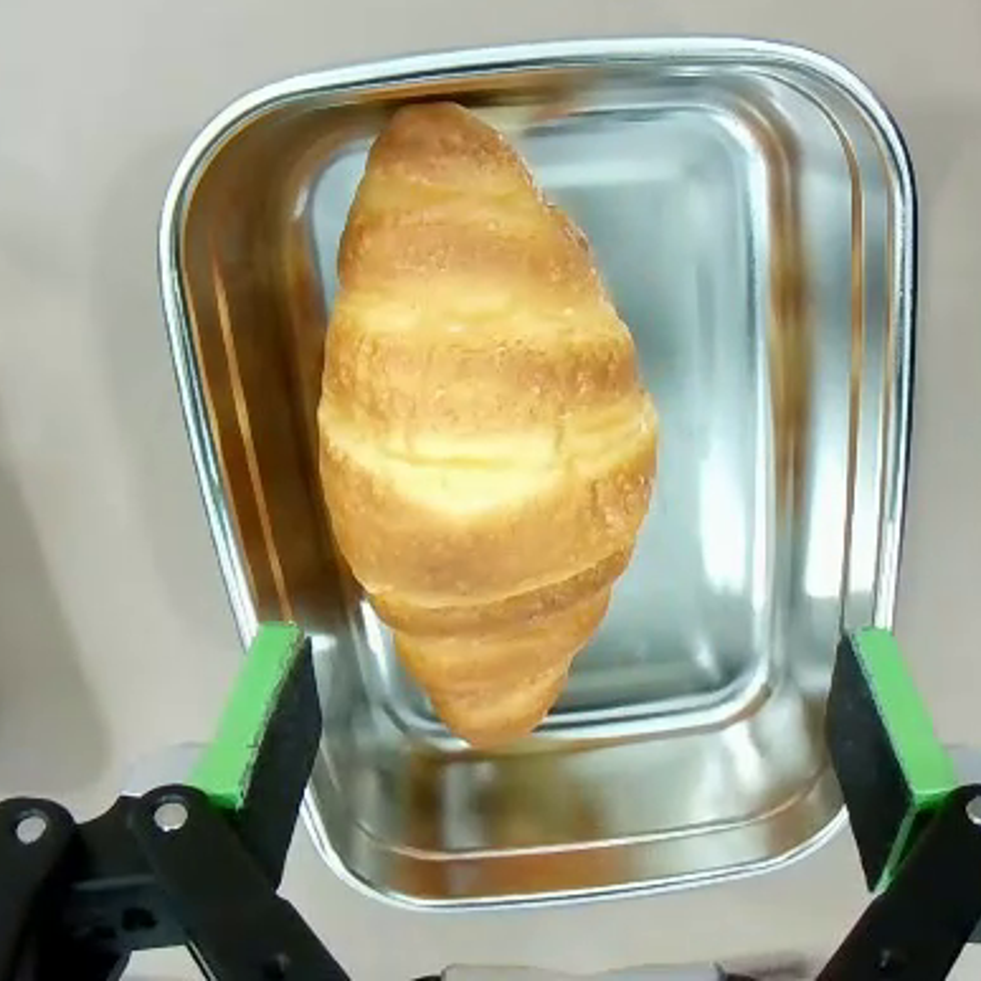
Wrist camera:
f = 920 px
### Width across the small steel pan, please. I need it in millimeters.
About 130 millimeters across.

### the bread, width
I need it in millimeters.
Just about 65 millimeters.

